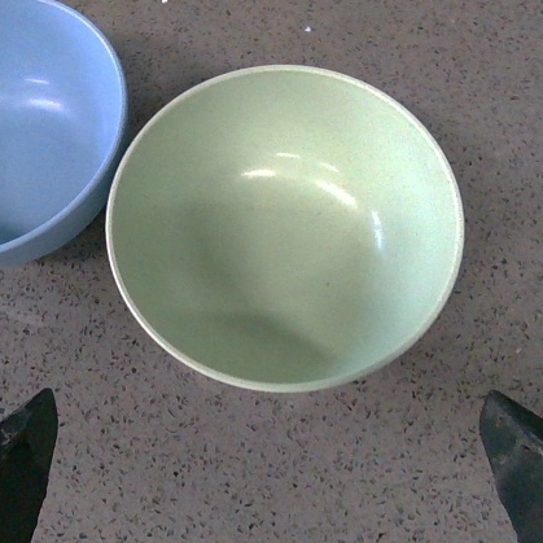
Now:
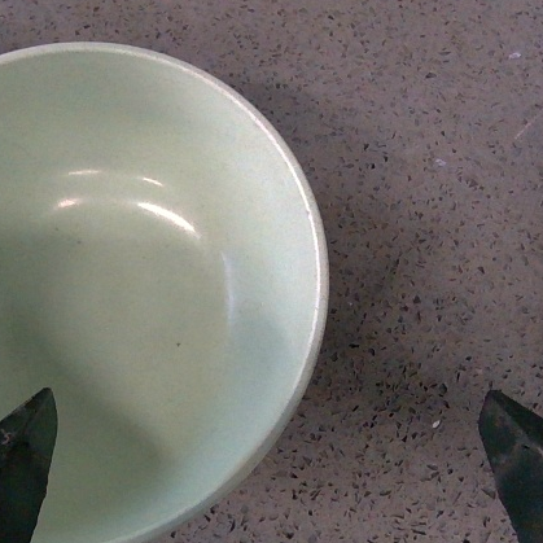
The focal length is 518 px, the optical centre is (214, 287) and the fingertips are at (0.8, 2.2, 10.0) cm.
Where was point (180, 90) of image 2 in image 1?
[353, 100]
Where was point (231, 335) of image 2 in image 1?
[371, 280]
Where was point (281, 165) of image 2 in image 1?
[429, 153]
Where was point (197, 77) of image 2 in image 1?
[369, 91]
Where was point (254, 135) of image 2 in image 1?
[408, 132]
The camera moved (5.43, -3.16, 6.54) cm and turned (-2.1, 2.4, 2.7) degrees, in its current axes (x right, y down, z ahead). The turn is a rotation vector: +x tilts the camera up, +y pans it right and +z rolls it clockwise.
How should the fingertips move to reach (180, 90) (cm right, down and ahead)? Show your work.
Same point in image 1: (353, 100)
Lens distortion: small
Without the rotation = (353, 100) rotated by (2.1, -2.4, -2.7) degrees = (322, 74)
Parallax in x = 322 - 180 = 142 px
Pixels from centre = 322 - 214 = 108 px
Depth = (focal length * move right - pixels from centre * move ahead) / parallax = (518 * 5.43 - 108 * 6.54) / 142 = (2812.74 - 706.32) / 142 = 2106.42 / 142 = 14.8 cm
Right of the camera = (x - centre x) * depth / focal length = (180 - 214) * 14.8 / 518 = -1.0 cm
Down from the camera = (y - centre y) * depth / focal length = (90 - 287) * 14.8 / 518 = -5.6 cm
Offset = (right, down, depth) - fingertips = (-1.0, -5.6, 14.8) - (0.8, 2.2, 10.0) = (-1.8, -7.8, 4.8) cm
Between the fingers? no
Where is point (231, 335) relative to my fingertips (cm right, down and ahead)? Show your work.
Same point in image 1: (371, 280)
Lens distortion: small
Without the rotation = (371, 280) rotated by (2.1, -2.4, -2.7) degrees = (347, 254)
Parallax in x = 347 - 231 = 116 px
Pixels from centre = 347 - 214 = 133 px
Depth = (focal length * move right - pixels from centre * move ahead) / parallax = (518 * 5.43 - 133 * 6.54) / 116 = (2812.74 - 869.82) / 116 = 1942.92 / 116 = 16.7 cm
Right of the camera = (x - centre x) * depth / focal length = (231 - 214) * 16.7 / 518 = 0.5 cm
Down from the camera = (y - centre y) * depth / focal length = (335 - 287) * 16.7 / 518 = 1.5 cm
Offset = (right, down, depth) - fingertips = (0.5, 1.5, 16.7) - (0.8, 2.2, 10.0) = (-0.3, -0.7, 6.7) cm
Between the fingers? no
